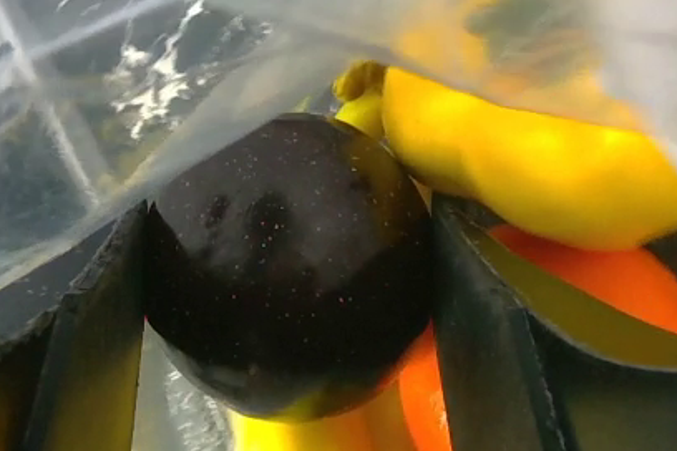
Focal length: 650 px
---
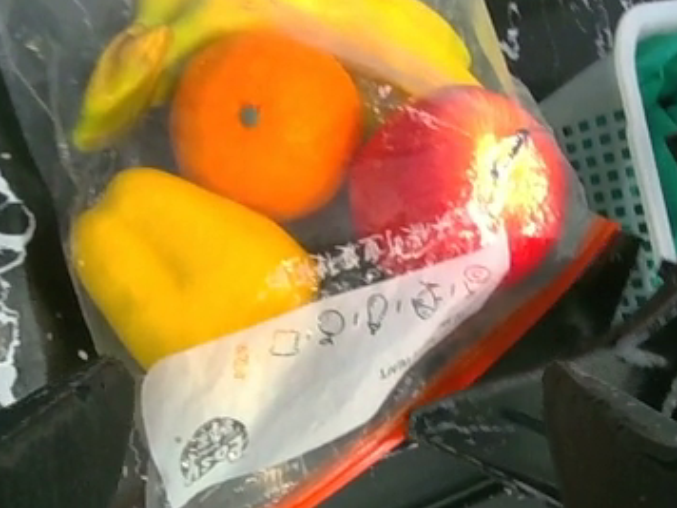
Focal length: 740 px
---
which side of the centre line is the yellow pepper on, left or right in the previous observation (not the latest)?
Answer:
right
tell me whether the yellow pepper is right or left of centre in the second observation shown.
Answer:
left
